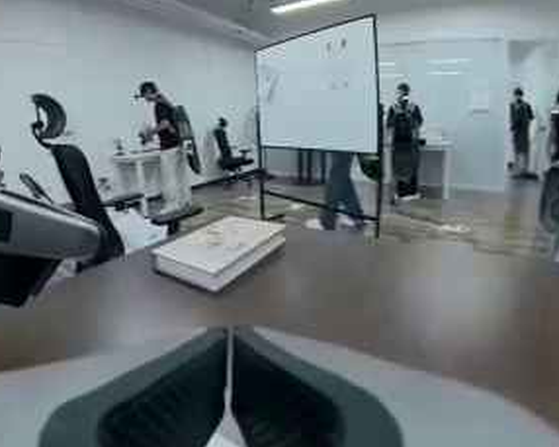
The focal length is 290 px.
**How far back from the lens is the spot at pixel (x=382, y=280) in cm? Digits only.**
54.0

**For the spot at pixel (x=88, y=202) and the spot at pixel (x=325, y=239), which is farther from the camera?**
spot at pixel (x=88, y=202)

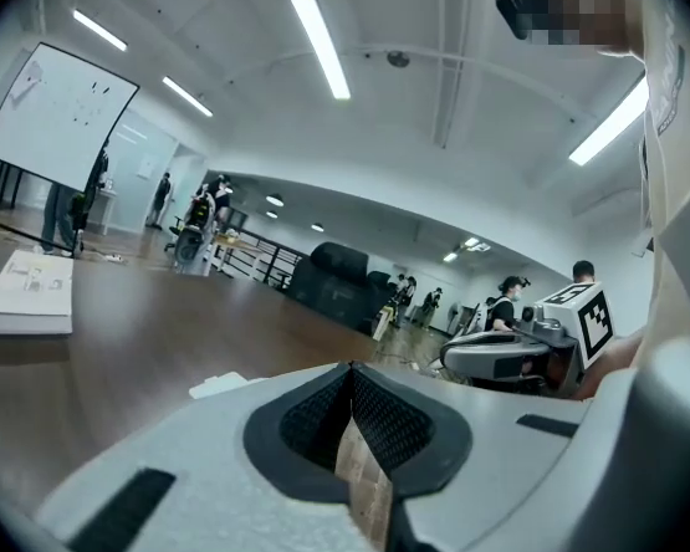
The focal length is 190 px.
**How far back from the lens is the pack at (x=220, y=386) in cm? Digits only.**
24.3

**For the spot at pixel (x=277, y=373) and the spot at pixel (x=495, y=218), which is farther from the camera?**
spot at pixel (x=495, y=218)

